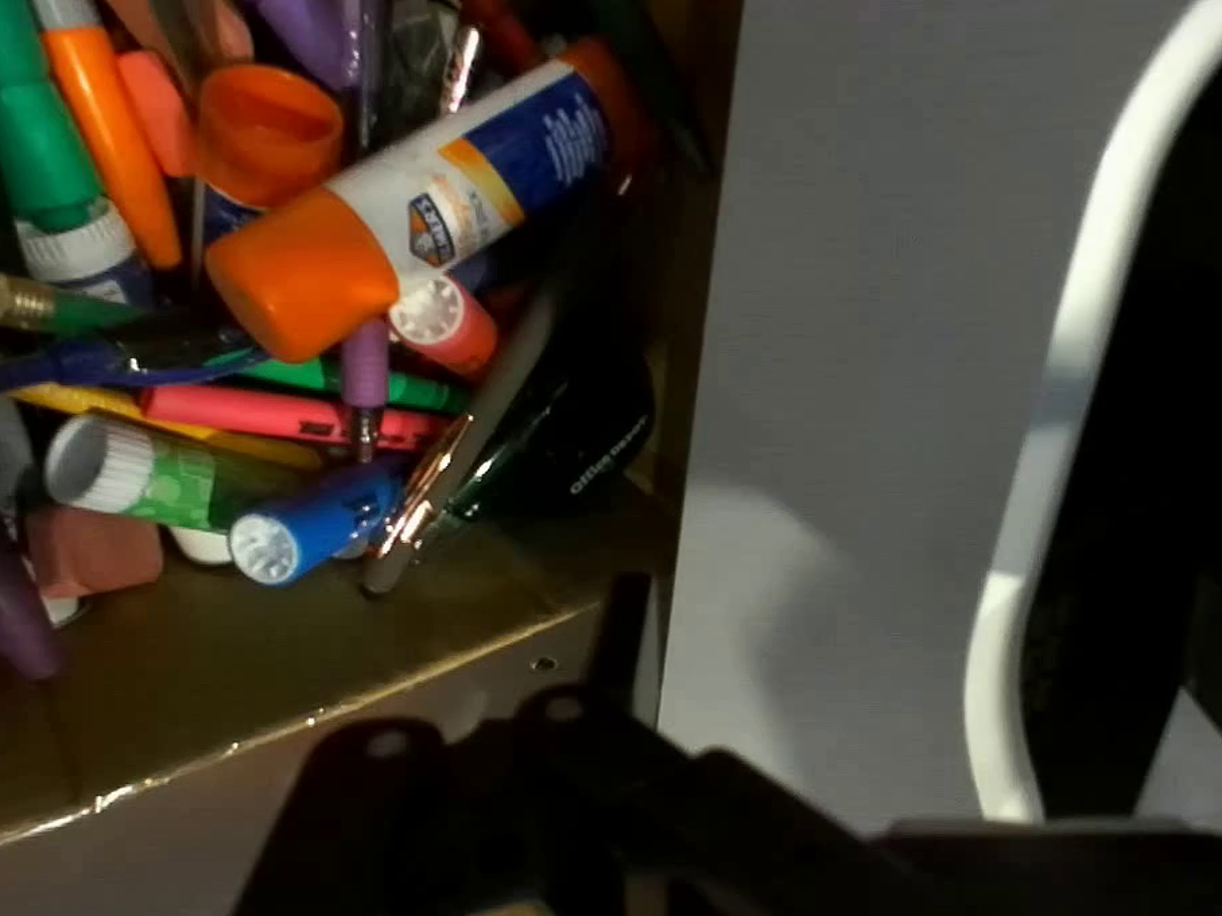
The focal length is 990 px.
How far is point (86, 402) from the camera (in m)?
0.21
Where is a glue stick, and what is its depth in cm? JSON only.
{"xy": [325, 260], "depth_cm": 19.2}
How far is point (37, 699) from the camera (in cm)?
21.5
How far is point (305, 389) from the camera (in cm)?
24.6
